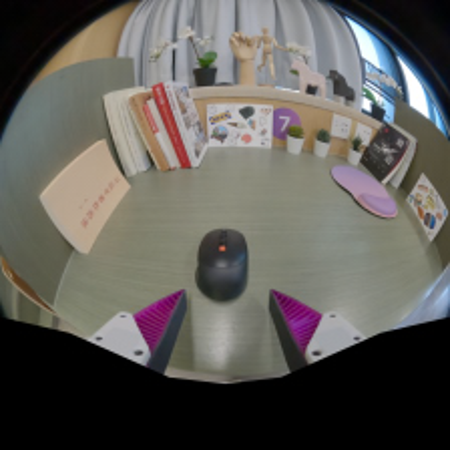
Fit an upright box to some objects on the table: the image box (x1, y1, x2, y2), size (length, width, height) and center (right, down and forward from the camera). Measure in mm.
black computer mouse: [197, 229, 249, 299]; [95, 63, 35]; [-1, 48, 224] mm

